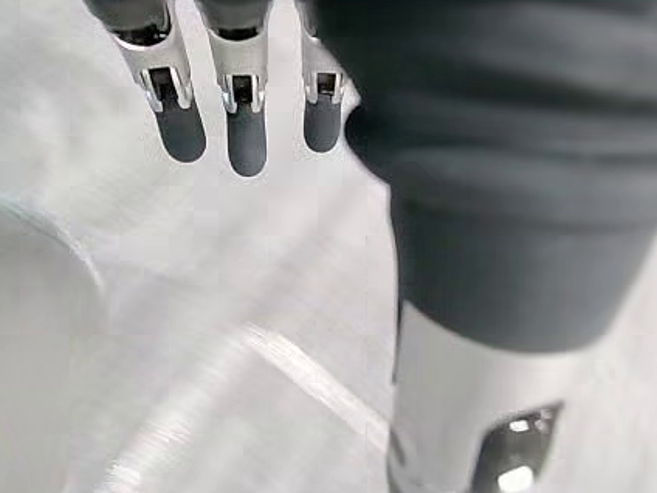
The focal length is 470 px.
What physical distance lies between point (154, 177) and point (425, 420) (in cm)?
45.6

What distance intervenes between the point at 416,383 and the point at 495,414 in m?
0.020

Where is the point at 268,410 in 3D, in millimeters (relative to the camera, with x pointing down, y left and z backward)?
(172, 64, -501)

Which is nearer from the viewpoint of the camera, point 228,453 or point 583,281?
point 583,281

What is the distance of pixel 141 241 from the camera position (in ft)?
1.568

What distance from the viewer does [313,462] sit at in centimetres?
50.8

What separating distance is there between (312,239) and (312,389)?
0.171 meters

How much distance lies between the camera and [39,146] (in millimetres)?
455

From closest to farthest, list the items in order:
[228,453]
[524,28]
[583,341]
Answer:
[524,28]
[583,341]
[228,453]

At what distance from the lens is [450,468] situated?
0.124m

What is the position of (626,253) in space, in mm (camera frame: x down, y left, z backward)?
(1, -41, -70)

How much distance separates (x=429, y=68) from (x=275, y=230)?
0.500 m

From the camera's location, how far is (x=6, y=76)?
460 millimetres

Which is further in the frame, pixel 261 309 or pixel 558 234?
pixel 261 309

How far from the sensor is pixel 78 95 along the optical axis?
485 millimetres

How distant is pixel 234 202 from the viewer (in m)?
0.534

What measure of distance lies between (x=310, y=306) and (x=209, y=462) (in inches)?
7.56

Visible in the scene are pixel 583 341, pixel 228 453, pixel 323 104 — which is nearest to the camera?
pixel 583 341

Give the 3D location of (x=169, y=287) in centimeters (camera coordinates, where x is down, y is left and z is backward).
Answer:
(4.3, 16.8, -48.2)

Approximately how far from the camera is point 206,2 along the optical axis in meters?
0.077

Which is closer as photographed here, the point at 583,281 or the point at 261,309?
the point at 583,281

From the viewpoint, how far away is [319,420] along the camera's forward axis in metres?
0.521

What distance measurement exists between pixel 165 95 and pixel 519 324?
167mm
